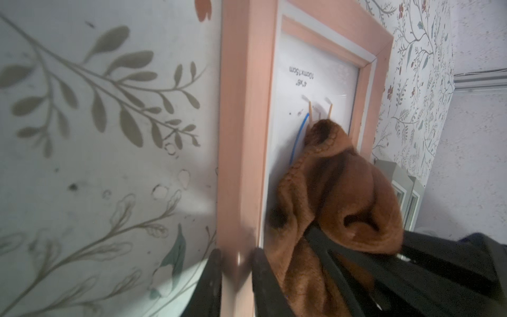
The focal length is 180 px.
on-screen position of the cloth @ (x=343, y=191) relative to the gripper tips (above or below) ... above
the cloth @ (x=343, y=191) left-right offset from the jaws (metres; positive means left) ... -0.062
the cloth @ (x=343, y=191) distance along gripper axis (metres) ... 0.025
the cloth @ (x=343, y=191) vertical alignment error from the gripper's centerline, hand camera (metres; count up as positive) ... +0.022
